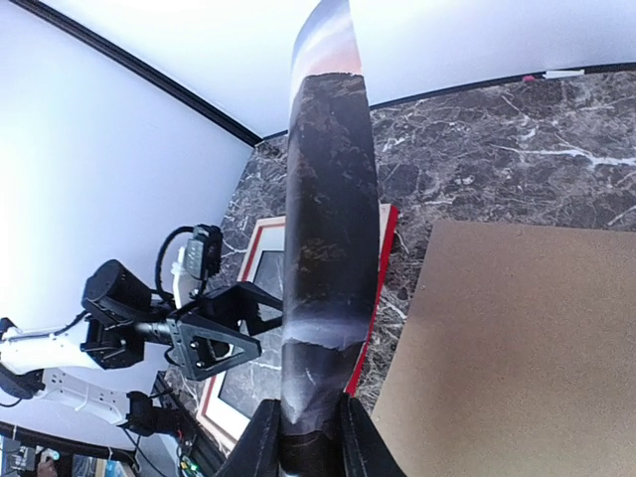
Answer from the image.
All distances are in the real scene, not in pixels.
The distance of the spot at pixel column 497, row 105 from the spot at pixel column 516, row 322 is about 304 mm.
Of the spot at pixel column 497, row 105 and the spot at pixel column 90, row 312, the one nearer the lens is the spot at pixel column 90, row 312.
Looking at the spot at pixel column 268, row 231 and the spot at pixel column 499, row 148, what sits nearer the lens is the spot at pixel column 499, row 148.
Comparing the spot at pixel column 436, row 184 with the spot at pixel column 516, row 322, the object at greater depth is the spot at pixel column 436, row 184.
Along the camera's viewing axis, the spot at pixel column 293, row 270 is 70 mm out.
